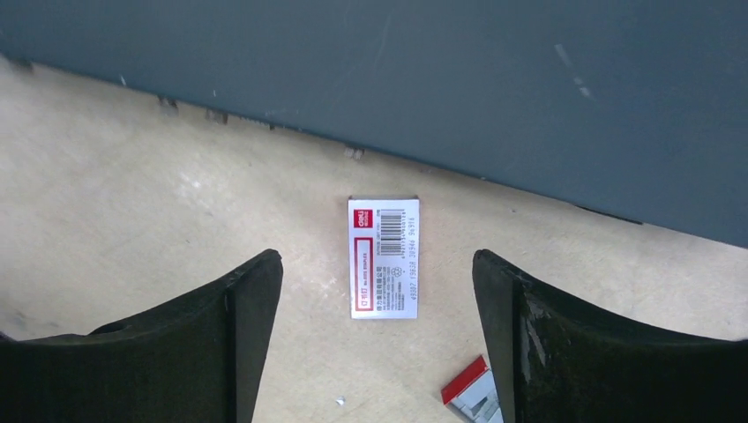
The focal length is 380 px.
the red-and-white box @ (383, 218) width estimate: 36 millimeters
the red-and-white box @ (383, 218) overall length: 67 millimeters
